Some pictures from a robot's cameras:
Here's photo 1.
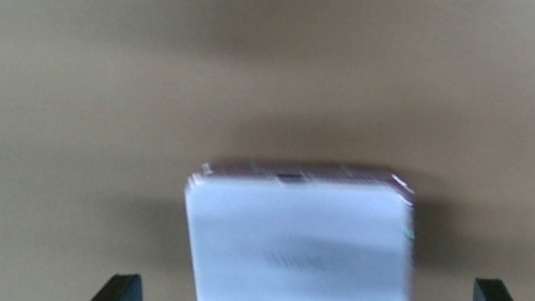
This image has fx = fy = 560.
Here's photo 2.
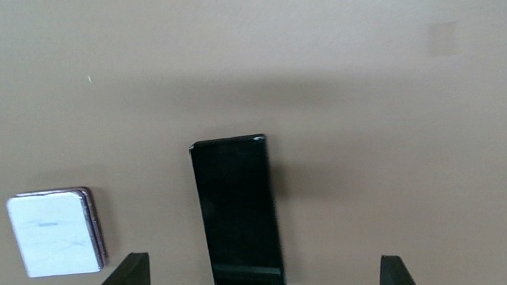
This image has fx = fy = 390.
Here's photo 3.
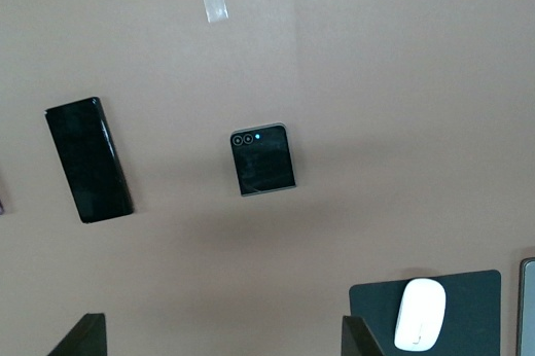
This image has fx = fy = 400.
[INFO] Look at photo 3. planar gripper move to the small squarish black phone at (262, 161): 1.0 in right, 1.9 in up
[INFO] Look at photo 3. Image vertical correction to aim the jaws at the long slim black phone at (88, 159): up
